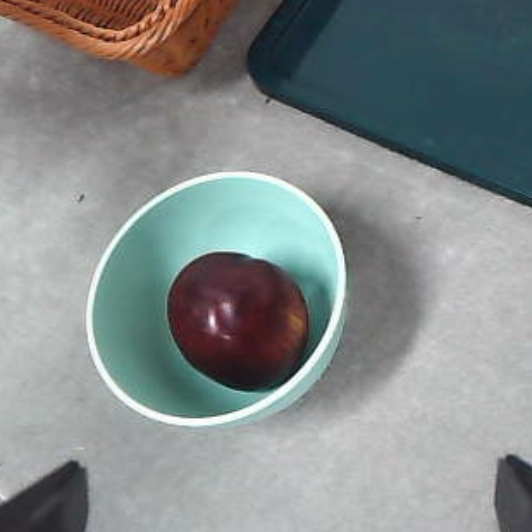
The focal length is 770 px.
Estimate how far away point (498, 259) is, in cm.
36.4
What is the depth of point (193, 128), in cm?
45.1
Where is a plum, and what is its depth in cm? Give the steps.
Location: (238, 319)
Edge pixels: (167, 321), (309, 321)
Size in pixels = 309 − 167 = 142 px
Actual size ≈ 6.3 cm
Distance from the camera = focal length × actual size ÷ size in pixels = 770 × 6.3 ÷ 142 = 34.2 cm
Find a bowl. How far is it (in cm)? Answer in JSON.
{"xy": [136, 302], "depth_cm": 36.7}
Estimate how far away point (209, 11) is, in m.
0.45
